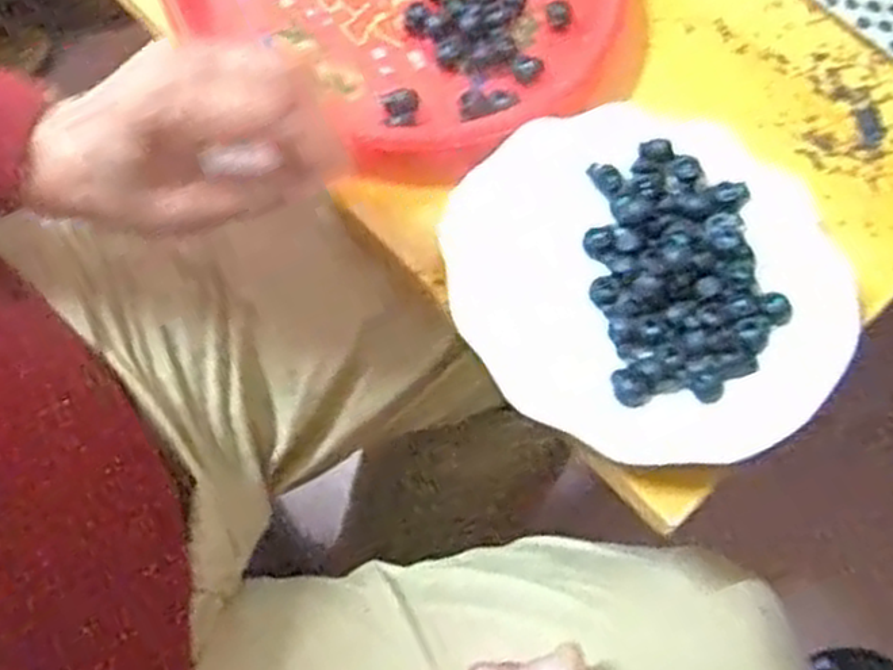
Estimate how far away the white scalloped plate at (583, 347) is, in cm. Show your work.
Edges: (446, 284), (858, 287)
Real size ≈ 19.7 cm
Size in the image = √((858 − 446)² + (287 − 284)²) = 412 px
Focal length ≈ 1020 px
Depth = focal length × real size ÷ size in the image = 1020 × 19.7 ÷ 412 = 48.8 cm
